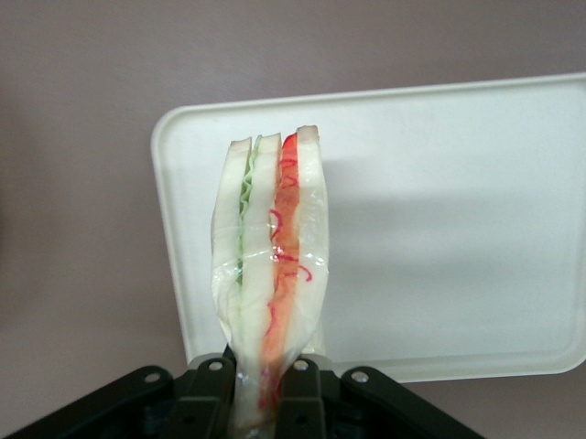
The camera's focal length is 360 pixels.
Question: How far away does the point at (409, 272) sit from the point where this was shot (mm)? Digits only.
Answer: 324

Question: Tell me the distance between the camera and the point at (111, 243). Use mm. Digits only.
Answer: 325

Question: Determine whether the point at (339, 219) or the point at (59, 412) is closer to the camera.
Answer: point at (59, 412)

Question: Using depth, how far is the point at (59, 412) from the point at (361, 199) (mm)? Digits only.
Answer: 257

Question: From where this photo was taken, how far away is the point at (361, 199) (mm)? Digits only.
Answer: 309

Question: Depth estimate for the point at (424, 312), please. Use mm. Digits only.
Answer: 333

